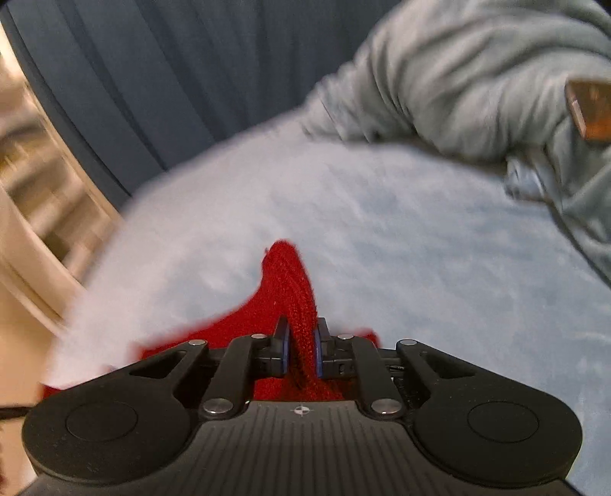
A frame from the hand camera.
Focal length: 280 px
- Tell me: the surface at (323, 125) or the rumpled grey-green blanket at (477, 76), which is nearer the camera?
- The rumpled grey-green blanket at (477, 76).
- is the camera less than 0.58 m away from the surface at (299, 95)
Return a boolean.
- False
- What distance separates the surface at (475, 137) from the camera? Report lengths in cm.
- 37.4 cm.
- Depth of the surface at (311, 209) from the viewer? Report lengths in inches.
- 20.5 in.
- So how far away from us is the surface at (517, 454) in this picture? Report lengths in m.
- 0.034 m.
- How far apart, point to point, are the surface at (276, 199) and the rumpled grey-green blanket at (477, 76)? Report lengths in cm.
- 45.4 cm.
